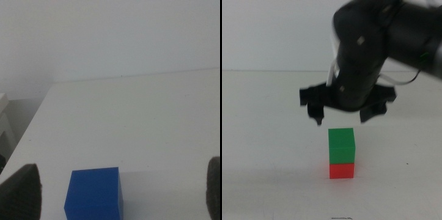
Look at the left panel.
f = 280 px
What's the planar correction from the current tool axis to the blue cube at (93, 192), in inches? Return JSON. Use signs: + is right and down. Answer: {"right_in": -1.0, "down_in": 4.0}
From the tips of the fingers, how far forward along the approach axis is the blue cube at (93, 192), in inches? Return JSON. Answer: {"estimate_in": 4.9}
